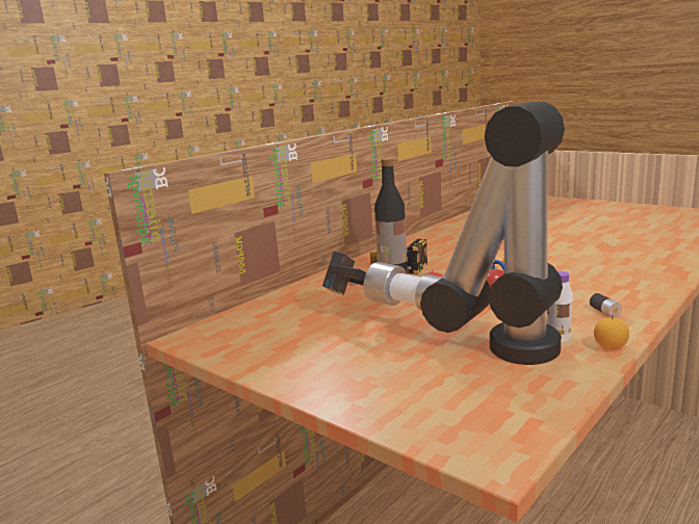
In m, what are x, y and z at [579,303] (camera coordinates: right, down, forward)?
(0.500, 0.089, 1.315)

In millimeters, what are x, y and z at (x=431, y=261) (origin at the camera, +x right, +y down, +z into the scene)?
(224, -1, 1663)

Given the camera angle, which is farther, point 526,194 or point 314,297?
point 314,297

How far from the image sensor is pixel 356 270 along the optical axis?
125.2cm

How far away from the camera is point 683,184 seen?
2018mm

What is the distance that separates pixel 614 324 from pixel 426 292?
1.102 feet

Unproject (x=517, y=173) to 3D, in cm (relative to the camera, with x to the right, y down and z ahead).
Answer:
(27.6, -14.6, 99.7)

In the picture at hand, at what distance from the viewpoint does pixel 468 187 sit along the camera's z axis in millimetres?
2170

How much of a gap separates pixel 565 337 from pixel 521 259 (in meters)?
0.212

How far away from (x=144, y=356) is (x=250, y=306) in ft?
0.885

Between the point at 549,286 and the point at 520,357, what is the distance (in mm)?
134

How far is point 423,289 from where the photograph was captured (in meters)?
1.170

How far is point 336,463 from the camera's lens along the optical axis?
182.4 cm

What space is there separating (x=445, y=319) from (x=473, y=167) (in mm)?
1170

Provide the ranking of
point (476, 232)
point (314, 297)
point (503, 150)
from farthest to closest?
point (314, 297) → point (476, 232) → point (503, 150)

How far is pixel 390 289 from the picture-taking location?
48.44 inches

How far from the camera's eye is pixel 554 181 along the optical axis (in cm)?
230.7

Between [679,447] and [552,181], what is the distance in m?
1.028

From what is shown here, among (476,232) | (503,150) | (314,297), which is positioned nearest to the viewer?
(503,150)

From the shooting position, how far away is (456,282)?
111.3cm

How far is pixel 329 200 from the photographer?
162.7cm
